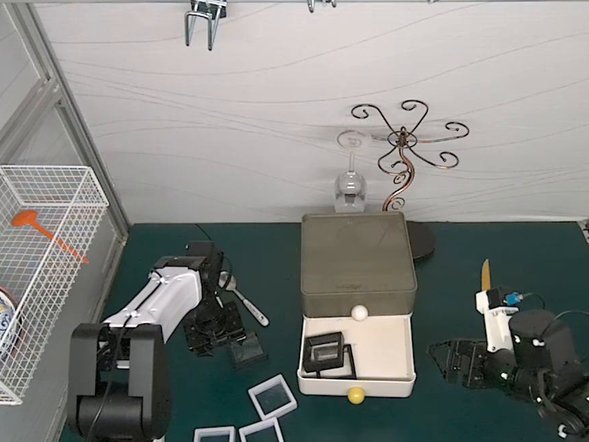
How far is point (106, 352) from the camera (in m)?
0.560
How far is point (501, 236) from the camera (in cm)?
120.8
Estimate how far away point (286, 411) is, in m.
0.917
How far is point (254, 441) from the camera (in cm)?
88.6
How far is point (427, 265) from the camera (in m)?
1.169
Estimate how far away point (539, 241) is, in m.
1.211
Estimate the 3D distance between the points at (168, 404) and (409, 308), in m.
0.458
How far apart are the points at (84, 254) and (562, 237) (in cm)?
104.6
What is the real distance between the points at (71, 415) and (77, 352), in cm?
6.5
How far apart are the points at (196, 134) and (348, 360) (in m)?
0.583
